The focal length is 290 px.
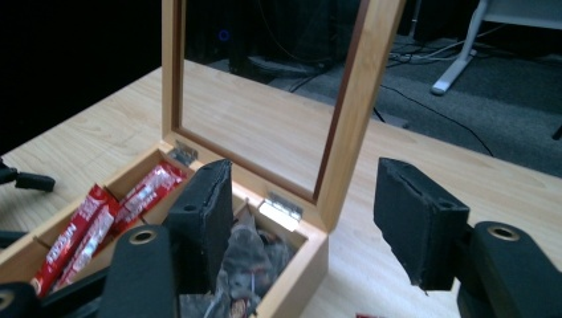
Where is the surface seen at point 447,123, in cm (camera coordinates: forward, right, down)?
(134.6, 78.7, -17.0)

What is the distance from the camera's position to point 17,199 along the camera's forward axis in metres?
0.399

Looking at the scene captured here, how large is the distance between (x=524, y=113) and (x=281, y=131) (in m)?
1.587

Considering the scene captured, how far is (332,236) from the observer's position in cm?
31.0

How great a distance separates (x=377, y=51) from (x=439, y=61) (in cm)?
186.4

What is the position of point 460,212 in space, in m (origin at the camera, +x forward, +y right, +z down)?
(0.067, 0.042, 0.012)

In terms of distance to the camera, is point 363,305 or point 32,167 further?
point 32,167

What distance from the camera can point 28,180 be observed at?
0.381 m

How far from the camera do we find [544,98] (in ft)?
4.585

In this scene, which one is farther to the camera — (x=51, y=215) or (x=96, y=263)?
(x=51, y=215)

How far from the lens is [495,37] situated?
1.711 m

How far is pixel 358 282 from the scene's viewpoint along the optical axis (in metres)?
0.273

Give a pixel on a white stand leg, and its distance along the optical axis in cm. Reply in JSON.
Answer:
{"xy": [457, 60], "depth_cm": 163.9}

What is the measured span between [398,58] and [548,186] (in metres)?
1.677

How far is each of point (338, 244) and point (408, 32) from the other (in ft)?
6.922

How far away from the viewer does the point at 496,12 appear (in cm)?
147.1

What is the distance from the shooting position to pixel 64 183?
1.351 ft

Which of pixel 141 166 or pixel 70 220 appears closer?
pixel 70 220
